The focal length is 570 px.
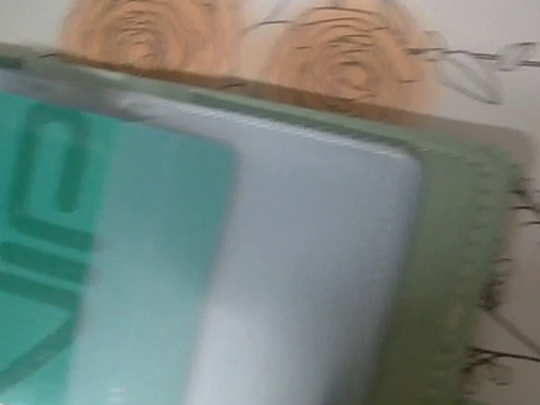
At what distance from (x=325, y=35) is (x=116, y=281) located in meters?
0.059

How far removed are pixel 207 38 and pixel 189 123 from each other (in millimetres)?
20

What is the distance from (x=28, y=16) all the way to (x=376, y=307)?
9.7 cm

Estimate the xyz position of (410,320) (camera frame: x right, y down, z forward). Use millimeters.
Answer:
(24, 20, 94)

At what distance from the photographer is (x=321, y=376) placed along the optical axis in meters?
0.098

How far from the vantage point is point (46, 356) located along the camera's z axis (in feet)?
0.351

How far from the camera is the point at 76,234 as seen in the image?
10.6cm

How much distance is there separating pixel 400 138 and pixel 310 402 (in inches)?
1.91

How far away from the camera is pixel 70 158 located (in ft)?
0.349

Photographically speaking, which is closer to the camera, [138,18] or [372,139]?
[372,139]

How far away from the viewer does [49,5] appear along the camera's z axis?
0.127 m

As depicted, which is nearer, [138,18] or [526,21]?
[526,21]

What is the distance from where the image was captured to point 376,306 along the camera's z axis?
95 millimetres

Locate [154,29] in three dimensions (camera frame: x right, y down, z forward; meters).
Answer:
(-0.023, -0.034, 0.117)

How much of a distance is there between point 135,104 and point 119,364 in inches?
1.90

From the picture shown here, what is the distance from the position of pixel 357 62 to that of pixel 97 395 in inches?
3.04

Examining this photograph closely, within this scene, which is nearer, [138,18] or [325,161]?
[325,161]

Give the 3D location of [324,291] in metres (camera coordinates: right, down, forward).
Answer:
(0.009, 0.015, 0.097)

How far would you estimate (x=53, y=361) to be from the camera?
107 millimetres

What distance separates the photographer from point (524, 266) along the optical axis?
0.090 metres

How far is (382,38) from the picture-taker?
101 mm
